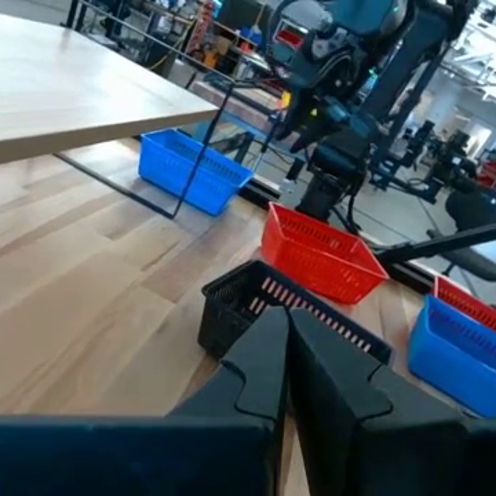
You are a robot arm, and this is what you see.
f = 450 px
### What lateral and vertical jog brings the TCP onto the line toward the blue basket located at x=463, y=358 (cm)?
21.0 to the right, 21.1 down

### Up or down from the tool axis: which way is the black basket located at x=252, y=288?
down

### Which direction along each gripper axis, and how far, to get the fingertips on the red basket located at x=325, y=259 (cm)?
7.6 to the right, 13.9 down, 41.3 forward

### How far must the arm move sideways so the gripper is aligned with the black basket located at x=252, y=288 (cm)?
1.2 to the left

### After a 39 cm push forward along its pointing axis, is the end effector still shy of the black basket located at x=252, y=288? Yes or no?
no

